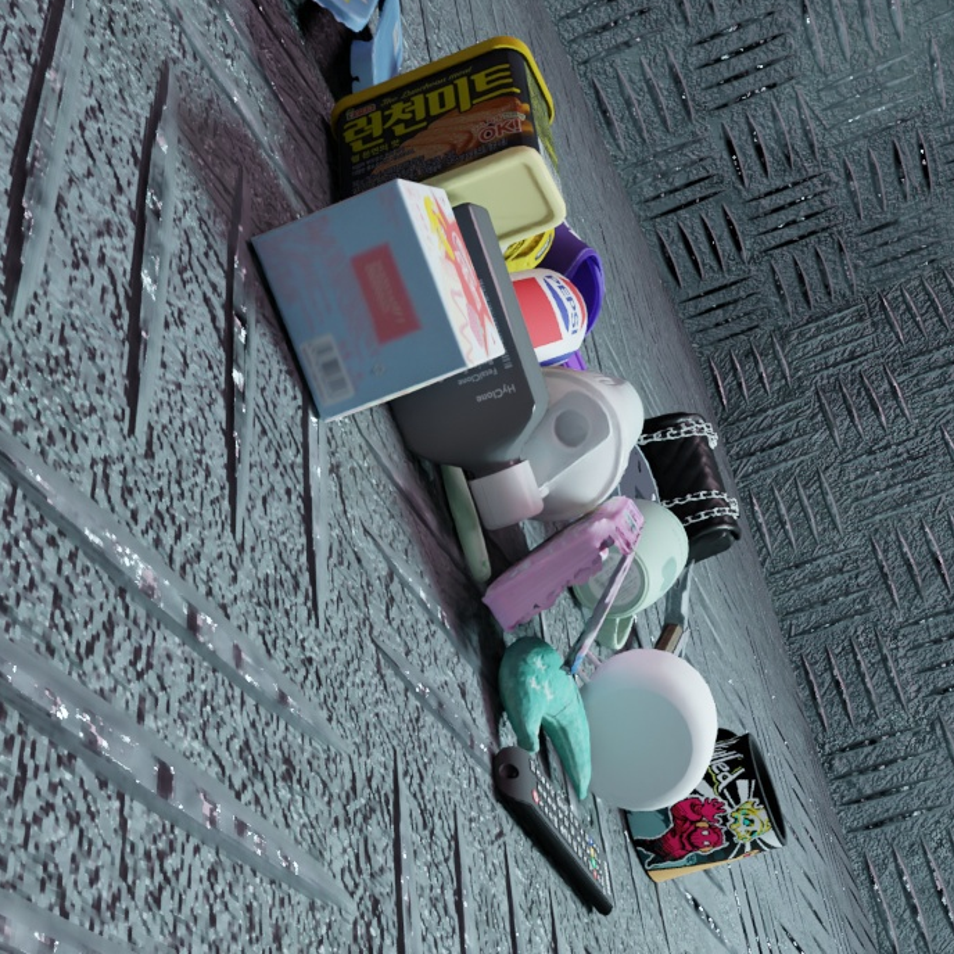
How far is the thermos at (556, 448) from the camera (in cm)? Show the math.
Edge pixels: (597, 372), (495, 529)
Real size across the view ≈ 12.4 cm
Apparent size = √((597 - 495)² + (529 - 372)²) = 187 px
Focal length ≈ 1270 px
Depth = focal length · real size / apparent size = 1270 · 12.4 / 187 = 84.2 cm
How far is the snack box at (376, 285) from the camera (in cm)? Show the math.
Edge pixels: (341, 201), (415, 391)
Real size across the view ≈ 10.0 cm
Apparent size = √((415 - 341)² + (391 - 201)²) = 204 px
Depth = focal length · real size / apparent size = 1270 · 10.0 / 204 = 62.3 cm
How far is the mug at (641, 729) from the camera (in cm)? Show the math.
Edge pixels: (649, 648), (649, 810)
Real size across the view ≈ 10.4 cm
Apparent size = 810 - 648 = 162 px
Depth = focal length · real size / apparent size = 1270 · 10.4 / 162 = 81.5 cm
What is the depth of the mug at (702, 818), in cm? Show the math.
Edge pixels: (627, 827), (773, 785)
Real size across the view ≈ 11.2 cm
Apparent size = √((773 - 627)² + (827 - 785)²) = 152 px
Depth = focal length · real size / apparent size = 1270 · 11.2 / 152 = 93.6 cm
